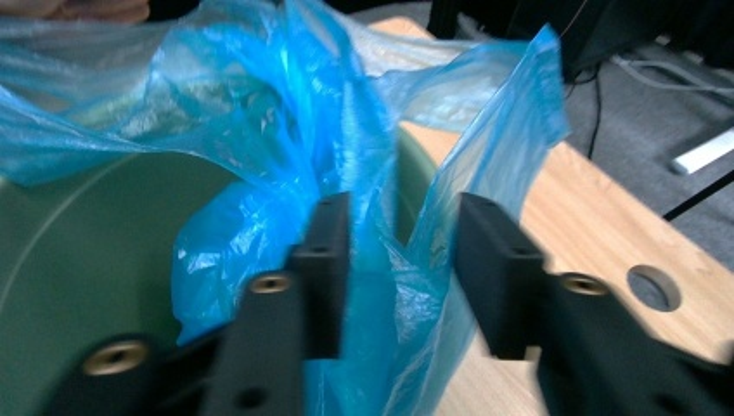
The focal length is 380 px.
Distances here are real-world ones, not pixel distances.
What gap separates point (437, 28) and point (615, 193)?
130.4cm

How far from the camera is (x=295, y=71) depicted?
0.183 m

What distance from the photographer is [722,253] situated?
3.637 feet

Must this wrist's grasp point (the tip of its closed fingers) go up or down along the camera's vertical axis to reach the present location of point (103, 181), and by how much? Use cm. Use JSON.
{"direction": "up", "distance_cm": 2.1}

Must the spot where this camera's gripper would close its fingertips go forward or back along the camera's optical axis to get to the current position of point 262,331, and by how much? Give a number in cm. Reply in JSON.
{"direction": "back", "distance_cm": 5.4}

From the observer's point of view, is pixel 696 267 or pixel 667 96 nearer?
pixel 696 267

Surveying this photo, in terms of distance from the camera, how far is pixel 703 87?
1572mm

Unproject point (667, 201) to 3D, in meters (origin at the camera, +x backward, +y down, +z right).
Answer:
(-1.222, -0.018, 0.986)

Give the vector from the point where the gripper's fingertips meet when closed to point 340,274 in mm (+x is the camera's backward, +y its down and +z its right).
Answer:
(35, 7, -14)

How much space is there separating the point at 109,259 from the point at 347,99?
6.64 inches

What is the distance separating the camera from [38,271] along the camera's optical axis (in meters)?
0.186

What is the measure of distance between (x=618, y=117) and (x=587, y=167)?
128.0cm

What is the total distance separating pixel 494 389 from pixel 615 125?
4.897 ft

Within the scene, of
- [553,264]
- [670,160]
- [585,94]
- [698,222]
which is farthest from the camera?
[585,94]

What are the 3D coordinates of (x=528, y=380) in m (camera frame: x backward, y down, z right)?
(-0.313, 0.144, 0.136)

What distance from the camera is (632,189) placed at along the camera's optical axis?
1247 millimetres

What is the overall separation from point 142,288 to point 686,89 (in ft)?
6.892

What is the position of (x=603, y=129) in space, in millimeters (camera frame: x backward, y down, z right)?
(-1424, -298, 902)

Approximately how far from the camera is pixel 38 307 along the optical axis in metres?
0.185

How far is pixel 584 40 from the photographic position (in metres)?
1.393

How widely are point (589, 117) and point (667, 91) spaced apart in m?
0.445

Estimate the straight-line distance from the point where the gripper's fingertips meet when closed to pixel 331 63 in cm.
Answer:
10.5

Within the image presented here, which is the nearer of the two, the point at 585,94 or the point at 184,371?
the point at 184,371

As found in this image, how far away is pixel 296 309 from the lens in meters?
0.063

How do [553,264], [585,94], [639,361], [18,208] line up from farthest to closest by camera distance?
[585,94], [553,264], [18,208], [639,361]

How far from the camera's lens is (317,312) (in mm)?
76

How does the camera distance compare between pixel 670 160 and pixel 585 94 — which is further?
pixel 585 94
